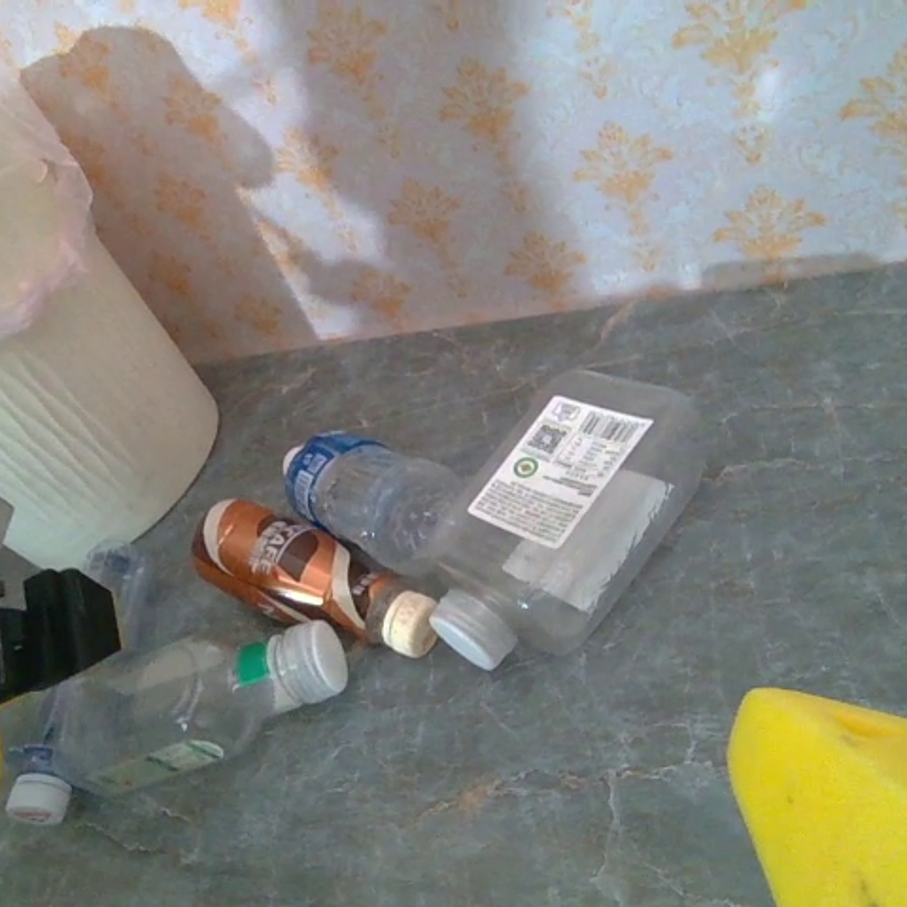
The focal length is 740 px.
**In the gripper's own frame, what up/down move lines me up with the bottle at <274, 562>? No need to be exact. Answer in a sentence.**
Move 17 cm down.

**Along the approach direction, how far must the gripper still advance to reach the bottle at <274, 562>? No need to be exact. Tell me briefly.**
28 cm or so.

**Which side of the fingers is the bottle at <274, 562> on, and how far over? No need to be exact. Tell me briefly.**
Should be 5 cm to the left.

